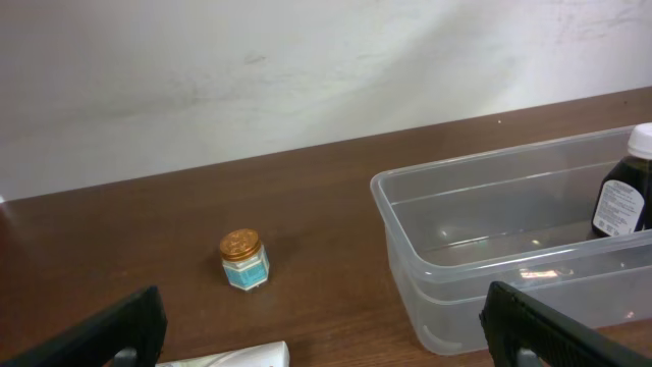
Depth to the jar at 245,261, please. roughly 0.314 meters
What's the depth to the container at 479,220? roughly 0.337 meters
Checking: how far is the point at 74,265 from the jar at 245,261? roughly 0.258 meters
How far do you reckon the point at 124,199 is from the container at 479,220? roughly 0.533 meters
